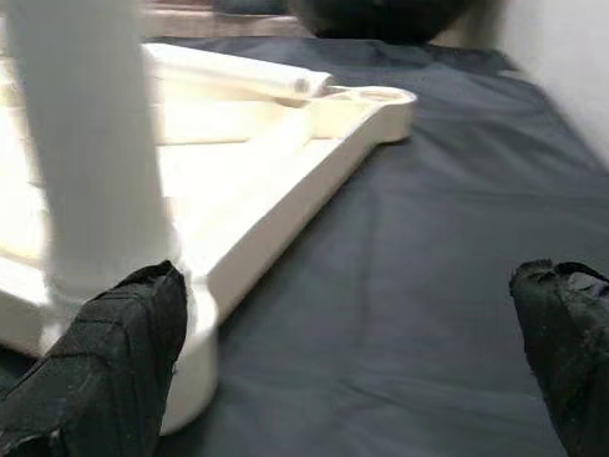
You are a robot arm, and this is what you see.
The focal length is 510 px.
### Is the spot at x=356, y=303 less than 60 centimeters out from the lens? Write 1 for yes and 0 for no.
1

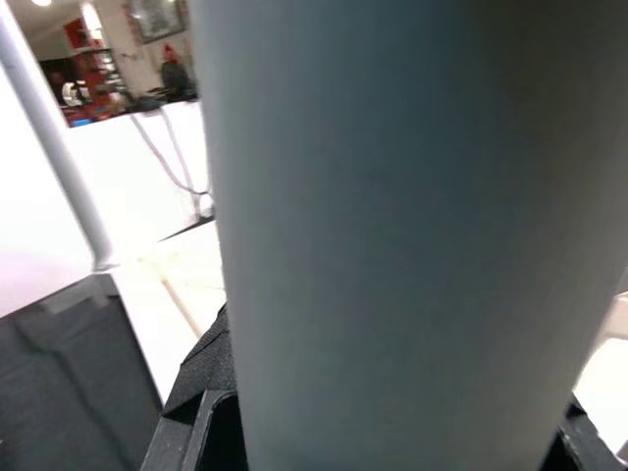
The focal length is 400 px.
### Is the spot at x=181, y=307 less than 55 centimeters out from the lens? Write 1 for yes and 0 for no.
1

